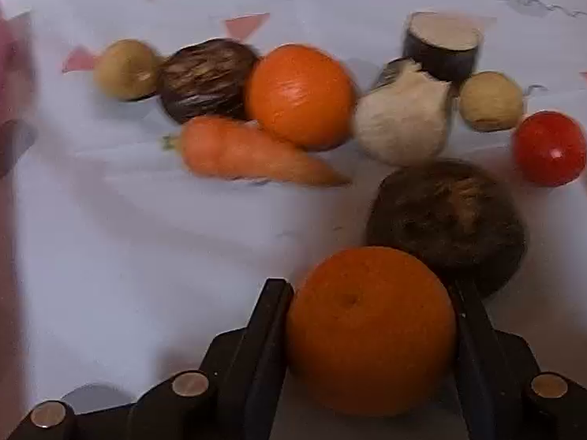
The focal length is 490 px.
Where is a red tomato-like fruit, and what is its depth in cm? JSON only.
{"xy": [548, 146], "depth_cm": 16.7}
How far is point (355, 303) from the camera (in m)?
0.098
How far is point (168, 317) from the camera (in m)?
0.122
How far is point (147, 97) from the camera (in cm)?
18.5
